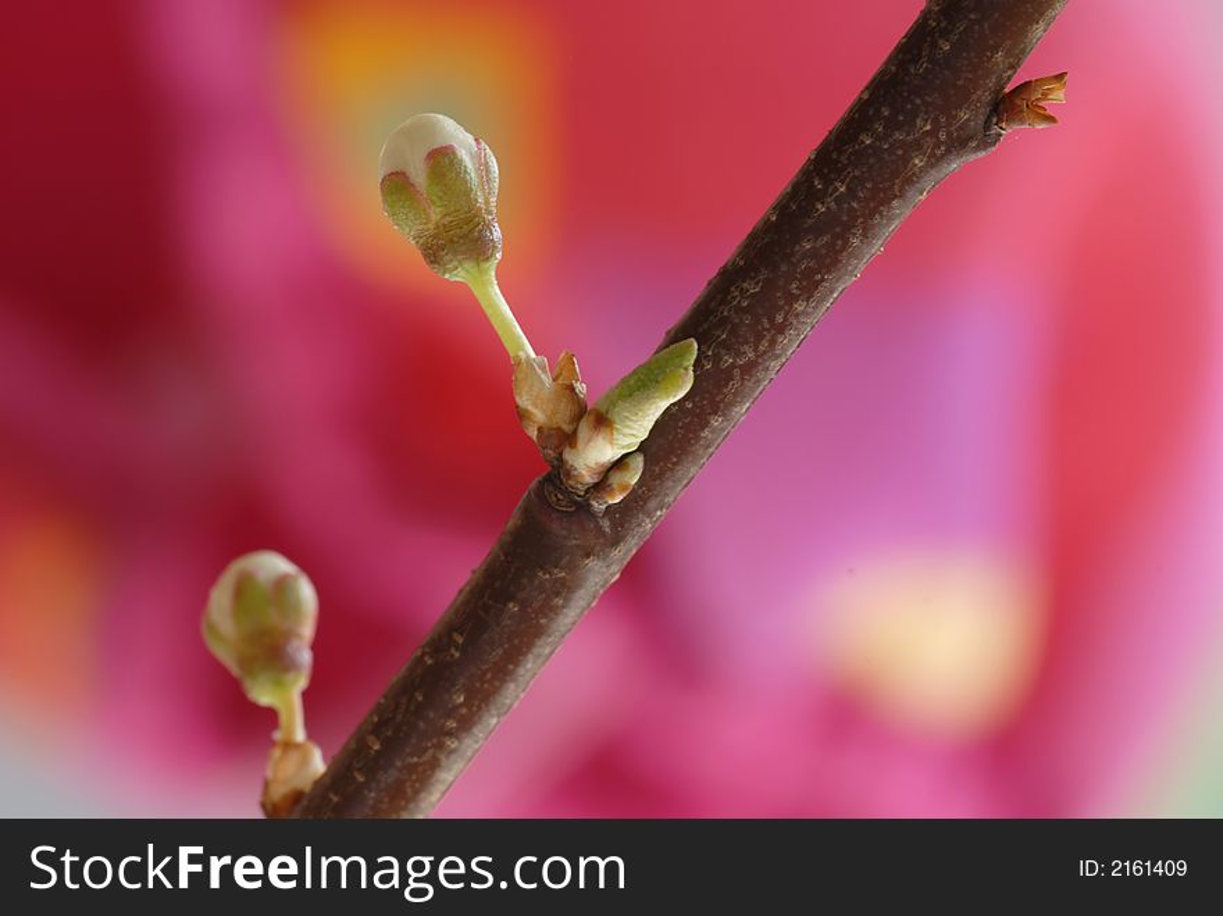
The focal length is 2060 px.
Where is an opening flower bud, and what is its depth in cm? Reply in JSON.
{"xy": [449, 209], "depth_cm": 9.3}
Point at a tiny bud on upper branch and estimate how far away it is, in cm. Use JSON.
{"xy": [627, 414], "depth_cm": 9.3}
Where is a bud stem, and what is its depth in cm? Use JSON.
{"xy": [498, 310], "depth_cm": 9.7}
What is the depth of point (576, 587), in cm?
10.3
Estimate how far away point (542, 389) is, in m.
0.096
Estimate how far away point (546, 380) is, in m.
0.097
